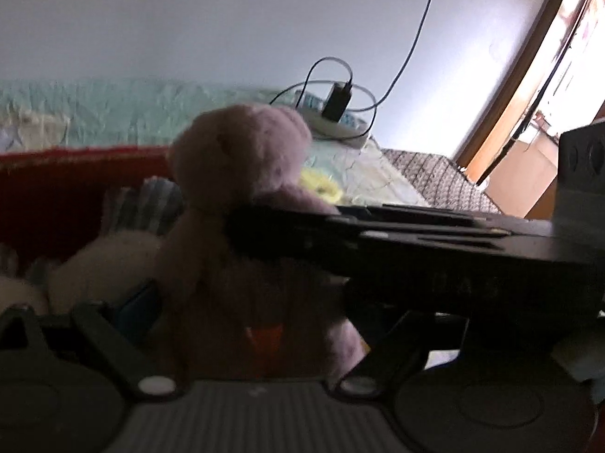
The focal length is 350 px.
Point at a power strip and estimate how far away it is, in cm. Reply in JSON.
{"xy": [350, 123], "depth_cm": 67.1}
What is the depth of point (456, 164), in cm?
140.4
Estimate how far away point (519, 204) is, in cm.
202.2
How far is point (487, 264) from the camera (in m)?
0.07
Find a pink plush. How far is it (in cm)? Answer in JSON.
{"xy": [245, 318], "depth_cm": 13.3}
